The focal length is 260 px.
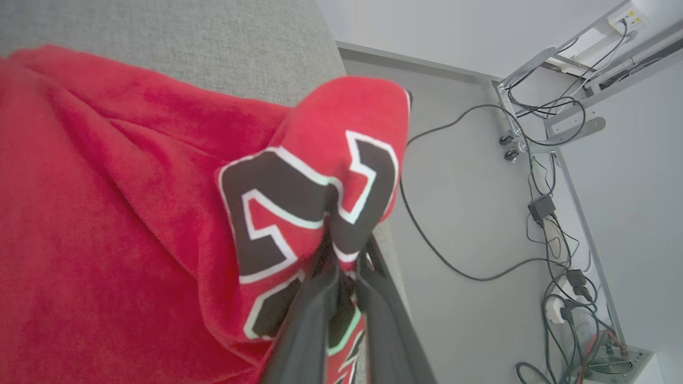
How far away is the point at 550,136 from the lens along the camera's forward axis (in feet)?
3.608

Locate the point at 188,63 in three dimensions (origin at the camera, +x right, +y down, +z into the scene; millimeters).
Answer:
(-108, -91, 183)

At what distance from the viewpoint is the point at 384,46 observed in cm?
71.6

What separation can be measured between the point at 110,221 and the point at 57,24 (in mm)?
140

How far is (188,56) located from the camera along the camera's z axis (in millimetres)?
185

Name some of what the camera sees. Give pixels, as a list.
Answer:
- garment (106,213)
- grey floor (470,202)
- table (213,38)

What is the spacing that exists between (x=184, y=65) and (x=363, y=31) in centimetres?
58.1

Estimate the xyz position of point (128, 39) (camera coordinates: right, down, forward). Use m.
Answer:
(-0.144, -0.103, 0.170)

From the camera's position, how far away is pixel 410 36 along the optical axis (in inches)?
27.35

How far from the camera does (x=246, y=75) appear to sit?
0.629ft

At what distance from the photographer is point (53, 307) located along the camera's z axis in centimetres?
10.6

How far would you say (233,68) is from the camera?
0.192m

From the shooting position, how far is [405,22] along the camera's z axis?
65.0 cm
